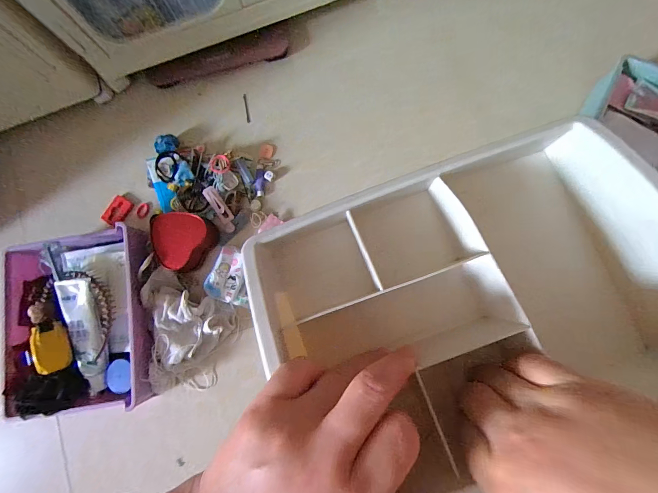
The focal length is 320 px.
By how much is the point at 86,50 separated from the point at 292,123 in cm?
32.6

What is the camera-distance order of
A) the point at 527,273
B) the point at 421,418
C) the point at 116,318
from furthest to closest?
the point at 116,318
the point at 527,273
the point at 421,418

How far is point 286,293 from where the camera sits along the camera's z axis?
266 mm

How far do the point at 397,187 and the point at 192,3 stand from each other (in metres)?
0.456

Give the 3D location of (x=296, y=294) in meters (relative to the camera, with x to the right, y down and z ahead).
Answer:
(-0.029, 0.041, 0.272)

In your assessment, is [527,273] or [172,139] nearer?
[527,273]

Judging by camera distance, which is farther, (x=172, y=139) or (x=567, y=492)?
(x=172, y=139)

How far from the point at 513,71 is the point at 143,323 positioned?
0.733m

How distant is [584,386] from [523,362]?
31mm

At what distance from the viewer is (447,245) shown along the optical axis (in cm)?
26.4

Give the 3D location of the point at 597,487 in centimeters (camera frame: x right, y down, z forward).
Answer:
(9.9, 8.9, 11.6)

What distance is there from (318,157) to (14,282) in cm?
51.9

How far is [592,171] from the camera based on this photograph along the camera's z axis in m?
0.229

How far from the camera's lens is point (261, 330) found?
0.198 m

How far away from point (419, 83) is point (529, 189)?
390 mm

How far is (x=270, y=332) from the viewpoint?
0.197 m

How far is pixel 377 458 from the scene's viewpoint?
145 millimetres

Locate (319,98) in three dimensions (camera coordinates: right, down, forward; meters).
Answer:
(-0.017, -0.264, 0.560)

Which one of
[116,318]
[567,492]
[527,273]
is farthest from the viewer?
[116,318]

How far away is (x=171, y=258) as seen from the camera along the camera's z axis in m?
0.485

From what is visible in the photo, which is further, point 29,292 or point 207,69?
point 207,69

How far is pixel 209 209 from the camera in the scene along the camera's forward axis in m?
0.517

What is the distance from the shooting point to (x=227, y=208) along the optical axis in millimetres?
513
